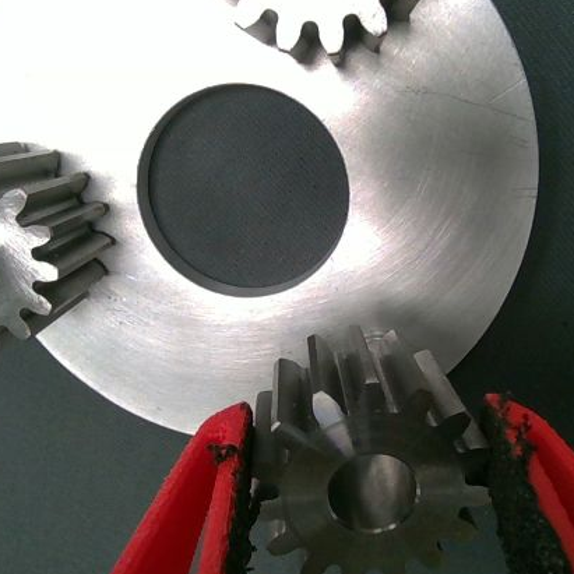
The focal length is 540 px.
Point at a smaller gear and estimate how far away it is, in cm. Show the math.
Location: (365, 483)
Edges: (357, 327), (380, 572)
Span in the image = √((380 - 357)² + (572 - 327)²) = 246 px
Real span ≈ 4.3 cm
Depth = focal length · real span / span in the image = 540 · 4.3 / 246 = 9.4 cm
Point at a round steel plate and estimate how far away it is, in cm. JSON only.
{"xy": [455, 157], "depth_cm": 12.3}
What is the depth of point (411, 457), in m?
0.08
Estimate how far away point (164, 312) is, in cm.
13.7
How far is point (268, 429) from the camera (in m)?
0.09
